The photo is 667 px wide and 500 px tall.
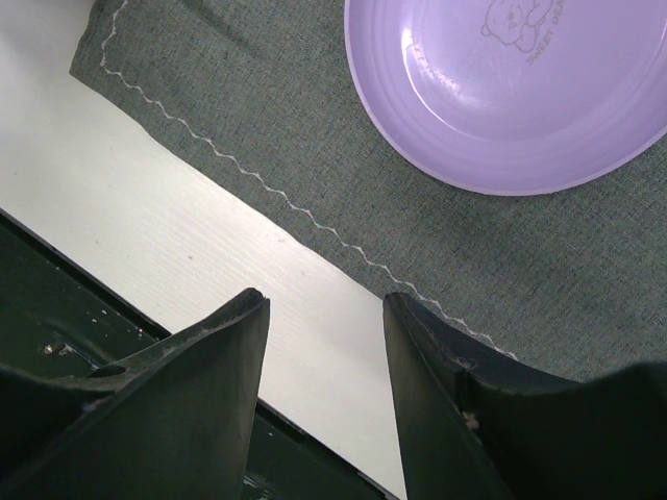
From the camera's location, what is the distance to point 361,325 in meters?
0.309

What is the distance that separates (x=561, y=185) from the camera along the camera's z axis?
0.767 feet

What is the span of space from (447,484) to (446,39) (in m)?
0.246

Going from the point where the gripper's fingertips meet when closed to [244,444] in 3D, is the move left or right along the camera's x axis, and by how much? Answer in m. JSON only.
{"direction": "left", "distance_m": 0.022}

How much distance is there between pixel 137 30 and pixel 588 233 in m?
0.333

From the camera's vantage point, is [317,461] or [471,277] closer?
[471,277]

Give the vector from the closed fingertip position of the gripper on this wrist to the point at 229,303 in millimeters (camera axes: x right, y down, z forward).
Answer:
(-28, -1, -25)

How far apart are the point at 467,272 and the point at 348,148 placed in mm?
118

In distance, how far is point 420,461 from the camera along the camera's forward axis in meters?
0.091

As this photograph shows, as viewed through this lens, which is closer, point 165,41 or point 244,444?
point 244,444

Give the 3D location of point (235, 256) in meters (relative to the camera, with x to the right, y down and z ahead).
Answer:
(-0.074, 0.008, 0.315)

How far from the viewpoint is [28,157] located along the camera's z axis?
12.88 inches

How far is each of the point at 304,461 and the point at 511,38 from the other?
13.86 inches

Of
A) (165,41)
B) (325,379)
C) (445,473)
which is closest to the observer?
(445,473)

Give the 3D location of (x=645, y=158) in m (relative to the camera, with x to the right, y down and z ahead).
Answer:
(0.192, -0.053, 0.246)

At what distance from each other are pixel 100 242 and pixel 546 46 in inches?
13.78

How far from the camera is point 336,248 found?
0.297 meters

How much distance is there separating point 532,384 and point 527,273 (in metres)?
0.235

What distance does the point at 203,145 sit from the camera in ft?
0.965

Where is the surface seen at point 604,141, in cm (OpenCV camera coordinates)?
(16.0, -6.1, 23.6)

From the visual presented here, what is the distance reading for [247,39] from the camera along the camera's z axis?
0.891 feet

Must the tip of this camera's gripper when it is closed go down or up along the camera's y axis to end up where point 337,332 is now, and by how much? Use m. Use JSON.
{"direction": "down", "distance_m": 0.047}

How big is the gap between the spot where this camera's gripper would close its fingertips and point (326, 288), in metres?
0.158

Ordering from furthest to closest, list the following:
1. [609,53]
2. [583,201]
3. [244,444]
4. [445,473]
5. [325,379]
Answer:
[325,379] → [583,201] → [609,53] → [244,444] → [445,473]

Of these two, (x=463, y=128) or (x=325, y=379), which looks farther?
(x=325, y=379)

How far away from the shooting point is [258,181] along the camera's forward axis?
0.295 m

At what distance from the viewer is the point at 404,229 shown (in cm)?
28.5
